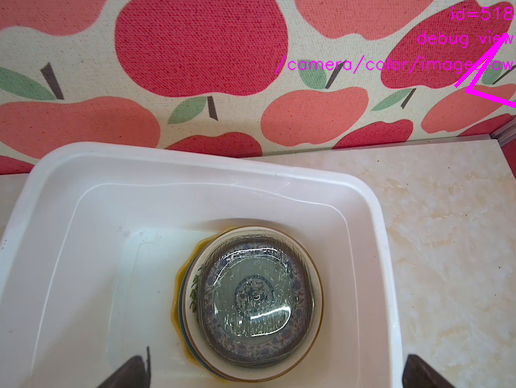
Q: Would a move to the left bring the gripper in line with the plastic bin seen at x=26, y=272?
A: yes
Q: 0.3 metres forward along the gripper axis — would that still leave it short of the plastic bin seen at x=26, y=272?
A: no
